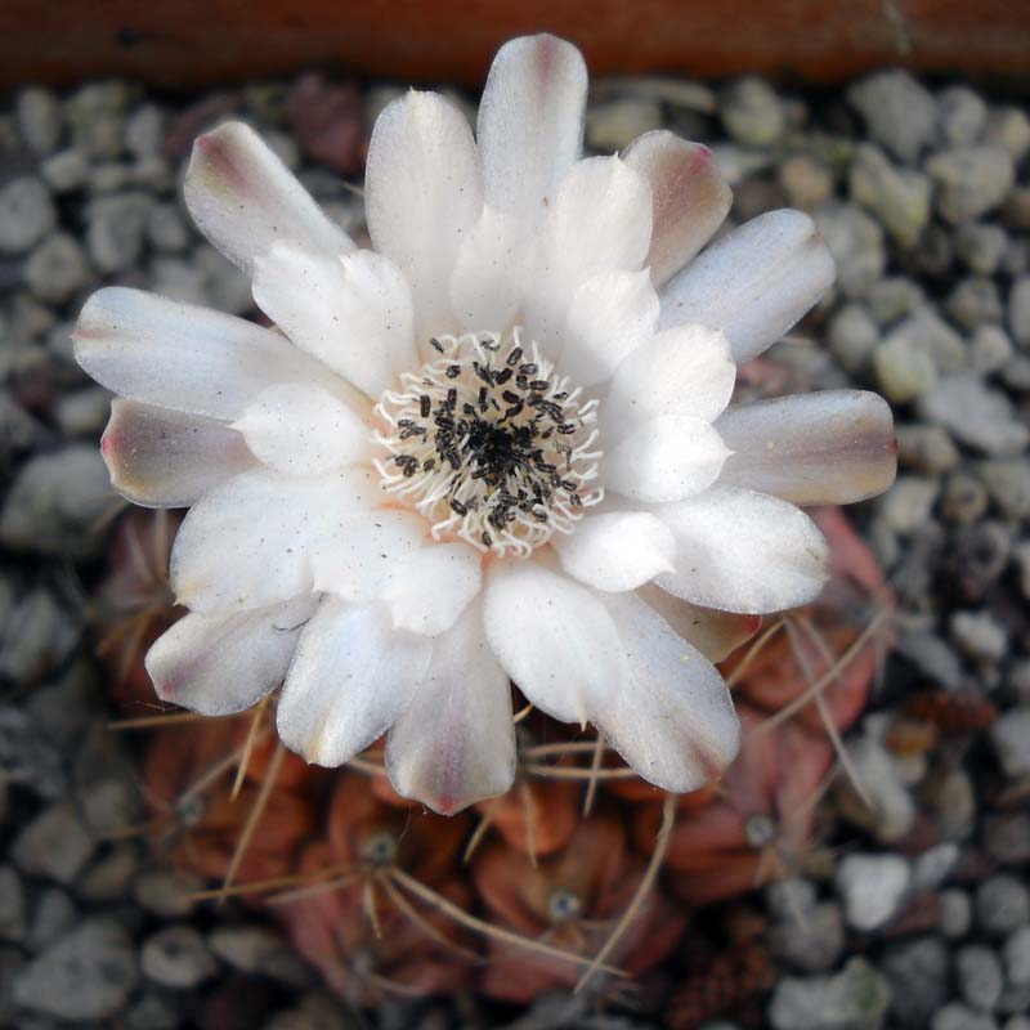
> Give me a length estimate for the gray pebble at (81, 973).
I make the gray pebble at (81, 973) about 1.2 cm.
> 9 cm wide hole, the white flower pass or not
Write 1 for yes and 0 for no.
1
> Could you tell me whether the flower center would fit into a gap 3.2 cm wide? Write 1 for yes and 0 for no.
1
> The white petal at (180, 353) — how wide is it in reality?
Approximately 0.7 cm.
